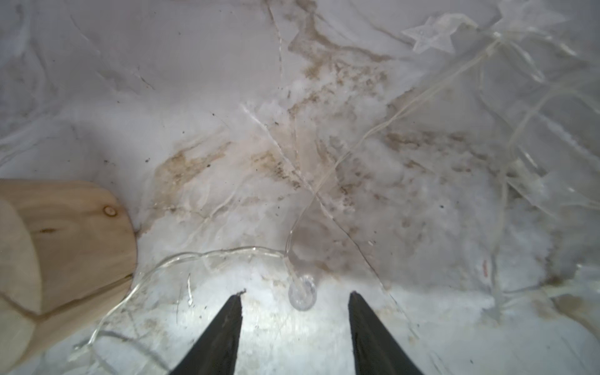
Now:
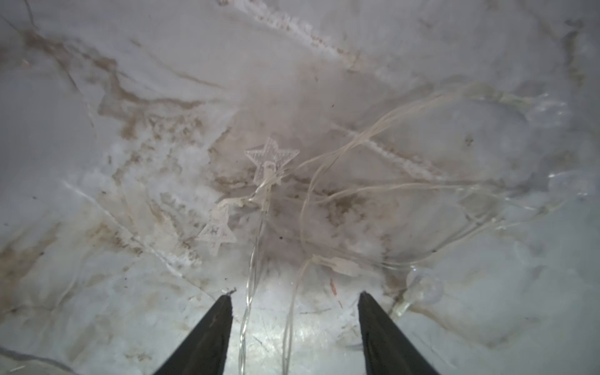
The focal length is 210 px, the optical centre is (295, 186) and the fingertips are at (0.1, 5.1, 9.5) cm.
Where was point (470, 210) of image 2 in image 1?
out of view
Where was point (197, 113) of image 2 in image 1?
[384, 68]
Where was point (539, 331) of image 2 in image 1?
out of view
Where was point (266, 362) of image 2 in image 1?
[396, 321]
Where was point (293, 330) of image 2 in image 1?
[431, 299]
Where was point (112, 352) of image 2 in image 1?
[250, 270]
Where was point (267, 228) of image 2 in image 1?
[429, 194]
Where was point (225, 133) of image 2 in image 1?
[408, 92]
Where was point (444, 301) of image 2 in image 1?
out of view
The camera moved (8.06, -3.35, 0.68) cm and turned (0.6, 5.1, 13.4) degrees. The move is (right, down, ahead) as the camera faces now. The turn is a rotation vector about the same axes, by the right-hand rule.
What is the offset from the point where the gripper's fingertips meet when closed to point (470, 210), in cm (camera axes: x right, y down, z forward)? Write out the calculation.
In image 1: out of view, so can't triangulate
Depth by eye ≈ 11.5 cm
Right of the camera = (x − centre x) × depth / focal length = (470 − 295) × 11.5 / 210 = 9.6 cm
Down from the camera = (y − centre y) × depth / focal length = (210 − 186) × 11.5 / 210 = 1.3 cm
Offset = (right, down, depth) − fingertips = (9.6, 1.3, 11.5) − (0.1, 5.1, 9.5) = (9.5, -3.8, 2.0) cm
Between the fingers? no
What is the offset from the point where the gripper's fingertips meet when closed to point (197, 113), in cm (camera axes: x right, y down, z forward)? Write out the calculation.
In image 1: (384, 68)
Lens distortion: small
Without the rotation = (384, 68) rotated by (-0.6, -5.1, -13.4) degrees = (334, 59)
Shift in x = 334 − 197 = 137 px
Pixels from centre = 334 − 295 = 39 px
Depth = (focal length × move right − pixels from centre × move ahead) / shift = (210 × 8.06 − 39 × 0.68) / 137 = (1692.6 − 26.52) / 137 = 1666.08 / 137 = 12.2 cm
Right of the camera ≈ -5.7 cm
Down from the camera ≈ -3.9 cm
Offset = (right, down, depth) − fingertips = (-5.7, -3.9, 12.2) − (0.1, 5.1, 9.5) = (-5.8, -9.0, 2.7) cm
Between the fingers? no
